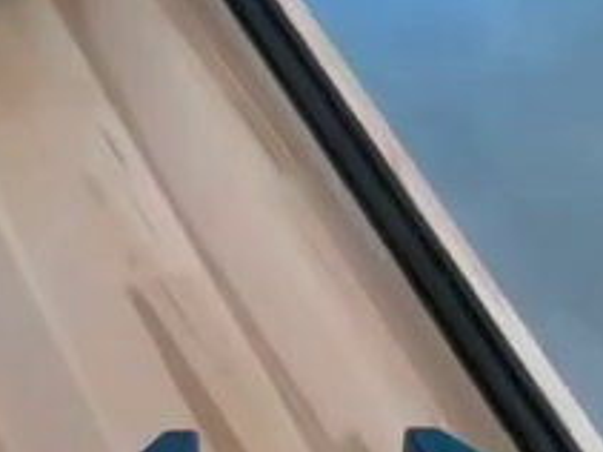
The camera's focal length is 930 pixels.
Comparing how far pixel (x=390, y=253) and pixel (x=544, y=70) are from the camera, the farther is pixel (x=544, y=70).
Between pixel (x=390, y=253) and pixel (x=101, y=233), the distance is 6.3 inches.
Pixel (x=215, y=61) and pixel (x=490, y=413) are 10.1 inches apart.
